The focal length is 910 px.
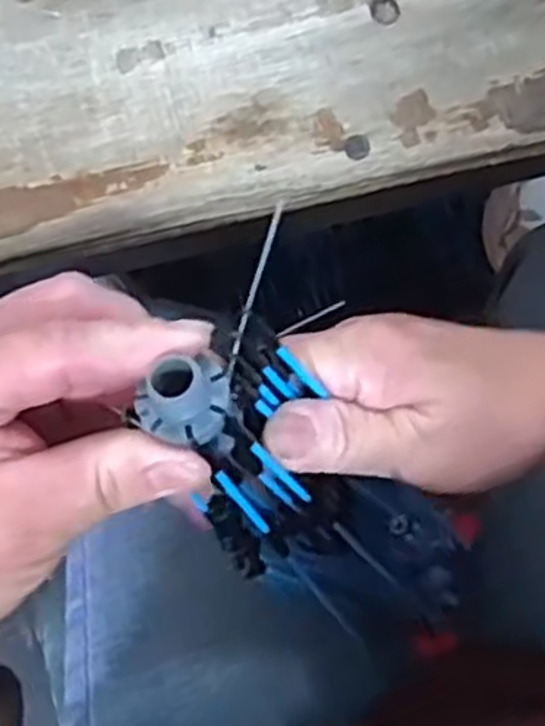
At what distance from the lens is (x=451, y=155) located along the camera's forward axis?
29.3cm

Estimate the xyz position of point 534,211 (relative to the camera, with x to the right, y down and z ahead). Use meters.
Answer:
(0.238, -0.138, 0.806)

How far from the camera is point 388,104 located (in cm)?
29.5

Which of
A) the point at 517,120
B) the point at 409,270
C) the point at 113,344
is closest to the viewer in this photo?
the point at 113,344

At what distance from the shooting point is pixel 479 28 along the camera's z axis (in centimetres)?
29.5

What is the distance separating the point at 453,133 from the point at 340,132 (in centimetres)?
3.7

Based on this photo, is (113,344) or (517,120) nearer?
(113,344)

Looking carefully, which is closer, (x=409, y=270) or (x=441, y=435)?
(x=441, y=435)

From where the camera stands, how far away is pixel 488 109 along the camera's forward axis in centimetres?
29.1

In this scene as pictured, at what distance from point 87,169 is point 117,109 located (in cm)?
2.3

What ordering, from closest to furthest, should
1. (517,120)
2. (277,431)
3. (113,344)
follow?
(113,344)
(277,431)
(517,120)

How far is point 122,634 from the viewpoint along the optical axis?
0.419m

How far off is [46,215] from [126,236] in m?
0.026

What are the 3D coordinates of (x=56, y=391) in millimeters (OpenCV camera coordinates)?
(-53, 7, 233)

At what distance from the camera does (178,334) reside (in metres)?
0.235

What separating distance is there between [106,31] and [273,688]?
27.1cm

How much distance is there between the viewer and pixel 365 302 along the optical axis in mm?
997

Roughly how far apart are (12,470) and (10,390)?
0.077ft

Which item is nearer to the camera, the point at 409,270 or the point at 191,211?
the point at 191,211

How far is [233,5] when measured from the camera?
30.2cm

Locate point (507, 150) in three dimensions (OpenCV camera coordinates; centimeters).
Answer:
(7.8, -7.1, 29.4)

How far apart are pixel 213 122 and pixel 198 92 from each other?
0.012 m

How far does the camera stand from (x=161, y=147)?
0.298 metres
